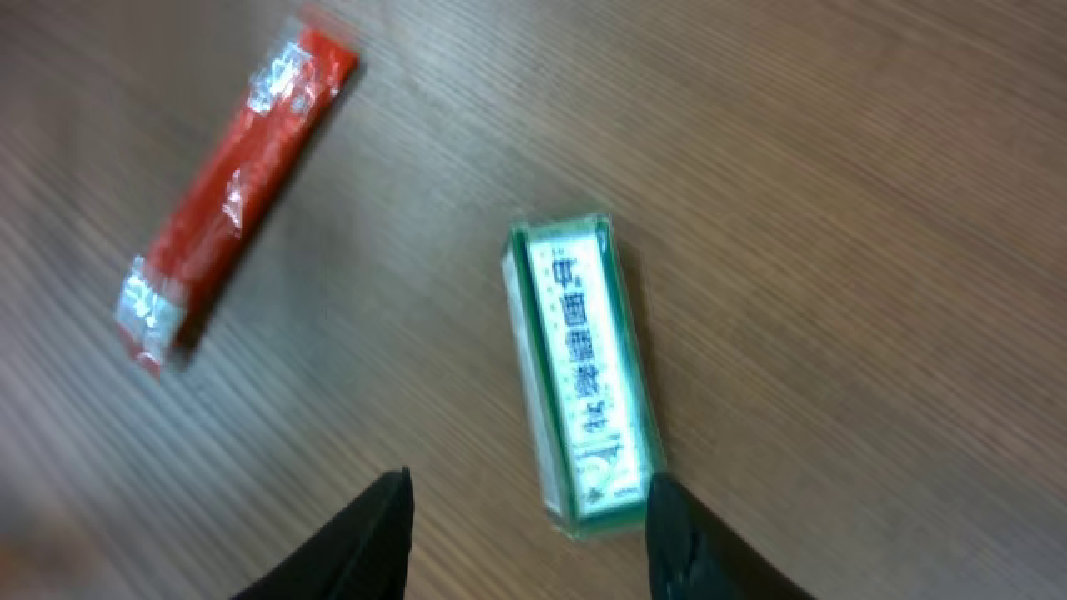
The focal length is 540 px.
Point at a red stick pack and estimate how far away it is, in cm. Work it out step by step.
Pixel: (175, 275)
Edges: (129, 348), (329, 37)
Apparent span = sqrt((329 - 129)^2 + (348 - 37)^2) = 370 px
Physical span ≈ 14.9 cm
Depth = focal length * physical span / apparent span = 540 * 14.9 / 370 = 21.7 cm
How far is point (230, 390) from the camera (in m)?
0.22
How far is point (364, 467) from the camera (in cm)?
20.3
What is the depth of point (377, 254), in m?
0.21
